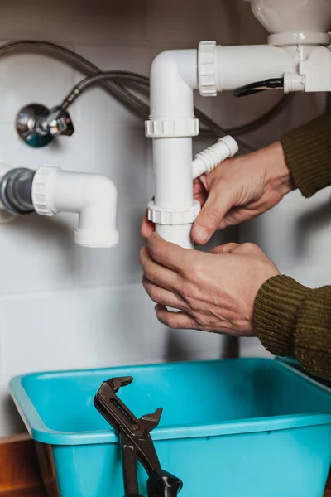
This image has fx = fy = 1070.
Question: In this photo, does the white pipe elbow at pixel (x=79, y=202) lie less than 0.5 m from the point the shot was taken from?
Answer: no

Question: In this photo, does pixel (x=136, y=69) lie less than 3 m from the point the shot was taken from?
Answer: yes

Question: In this photo, does the pipe coupling nut at pixel (x=208, y=69) lie less than 0.6 m from the point the shot was taken from?
Answer: no

Question: In this photo, does the white pvc pipe at pixel (x=173, y=147) lie less than 0.8 m from the point the shot was taken from?
Answer: no

Question: In this photo, does the sweater cuff at pixel (x=278, y=314) lie less than 2.4 m from the point the shot was taken from?
Answer: yes

